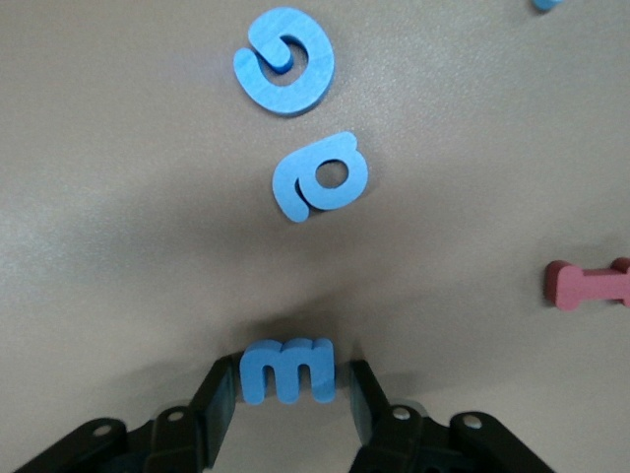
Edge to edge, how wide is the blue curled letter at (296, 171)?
Best guess: 2.3 centimetres.

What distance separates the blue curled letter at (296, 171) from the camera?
Somewhere near 12.8 centimetres.

